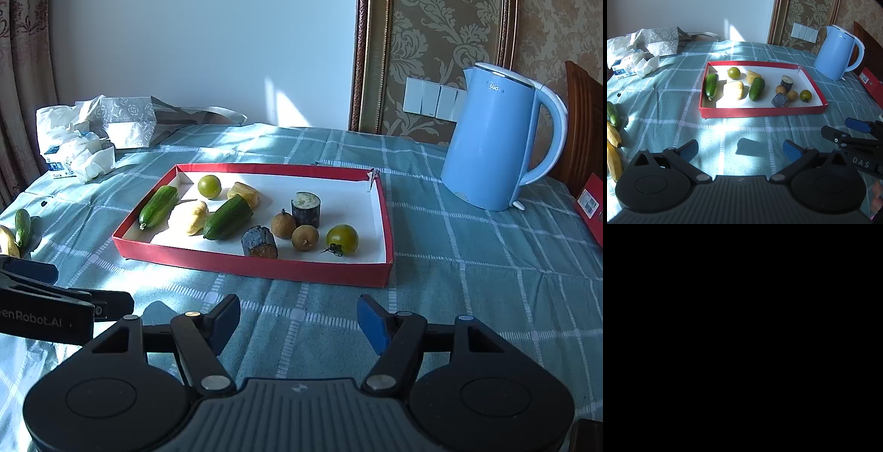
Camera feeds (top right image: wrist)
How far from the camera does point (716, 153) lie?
0.22m

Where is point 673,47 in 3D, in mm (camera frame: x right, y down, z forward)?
(-268, -245, 418)

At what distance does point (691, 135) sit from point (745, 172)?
0.12 meters

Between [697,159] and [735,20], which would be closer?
[697,159]

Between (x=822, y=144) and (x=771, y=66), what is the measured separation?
0.28 metres

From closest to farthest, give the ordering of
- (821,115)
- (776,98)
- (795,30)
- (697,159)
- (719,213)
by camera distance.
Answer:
(719,213)
(697,159)
(776,98)
(821,115)
(795,30)

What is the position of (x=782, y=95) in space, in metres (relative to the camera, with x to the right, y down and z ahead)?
(0.094, -0.030, 0.278)

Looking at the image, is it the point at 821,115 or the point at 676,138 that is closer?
the point at 676,138

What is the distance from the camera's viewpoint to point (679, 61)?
0.41m

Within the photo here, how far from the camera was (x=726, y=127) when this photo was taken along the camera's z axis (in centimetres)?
25.7

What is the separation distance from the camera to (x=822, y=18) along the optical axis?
498 mm

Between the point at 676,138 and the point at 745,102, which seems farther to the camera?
the point at 745,102

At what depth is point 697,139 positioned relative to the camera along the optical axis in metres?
0.23

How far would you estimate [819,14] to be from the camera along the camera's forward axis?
48.0 cm

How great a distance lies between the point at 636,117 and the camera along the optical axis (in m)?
0.24

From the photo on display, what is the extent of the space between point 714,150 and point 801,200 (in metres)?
0.20

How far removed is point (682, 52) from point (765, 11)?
499 millimetres

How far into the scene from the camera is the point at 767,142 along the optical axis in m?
0.24

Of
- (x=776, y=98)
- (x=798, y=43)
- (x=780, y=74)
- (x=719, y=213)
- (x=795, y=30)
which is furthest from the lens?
(x=798, y=43)

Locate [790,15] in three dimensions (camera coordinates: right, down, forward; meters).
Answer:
(0.266, -0.503, 0.515)

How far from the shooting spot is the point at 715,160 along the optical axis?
209 millimetres

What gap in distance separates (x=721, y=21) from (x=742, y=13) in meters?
0.13

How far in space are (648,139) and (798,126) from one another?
1.095 feet
